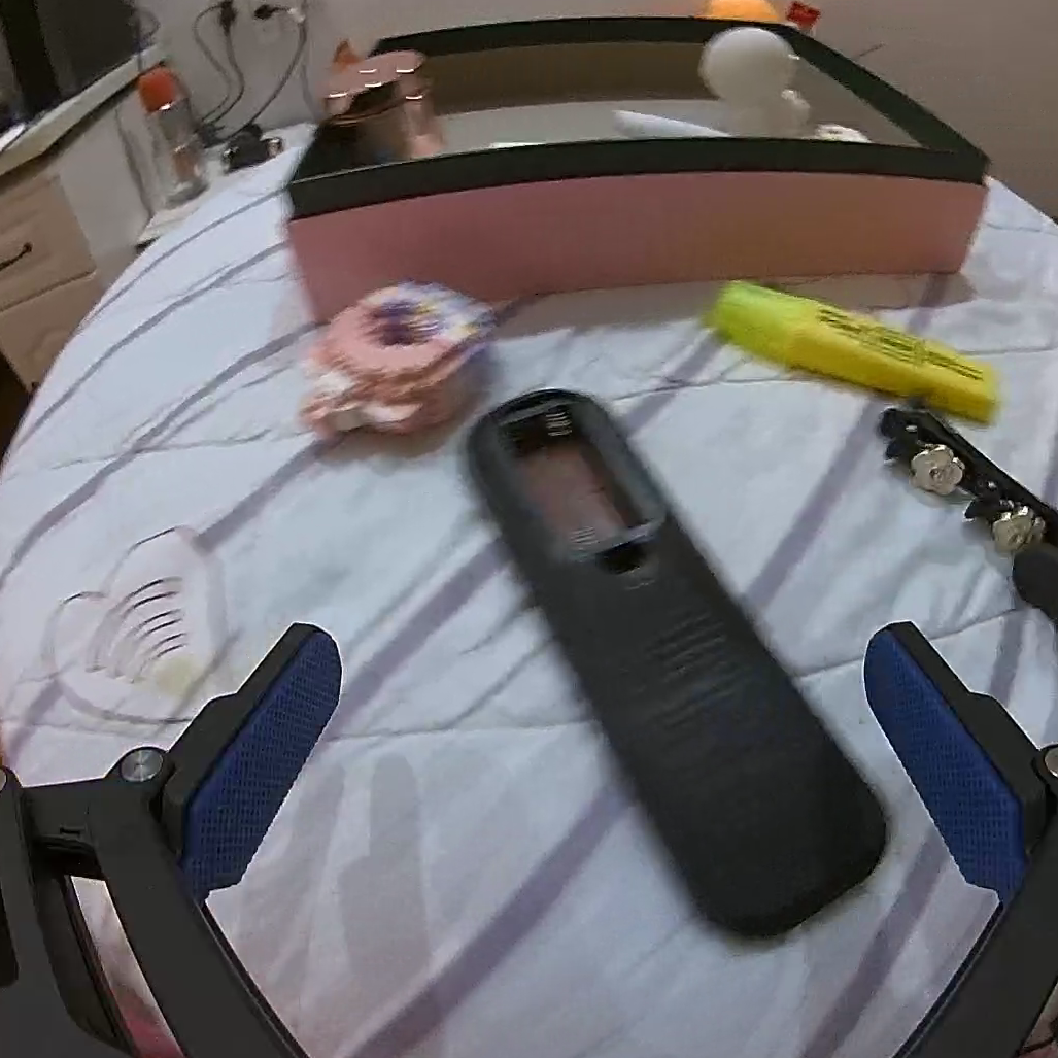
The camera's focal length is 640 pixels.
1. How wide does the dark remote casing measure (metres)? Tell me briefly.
About 0.039 m.
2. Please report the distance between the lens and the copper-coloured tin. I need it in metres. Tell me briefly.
The copper-coloured tin sits about 0.222 m away.
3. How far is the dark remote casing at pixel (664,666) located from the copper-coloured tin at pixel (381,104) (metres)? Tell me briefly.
Best guess: 0.231 m.
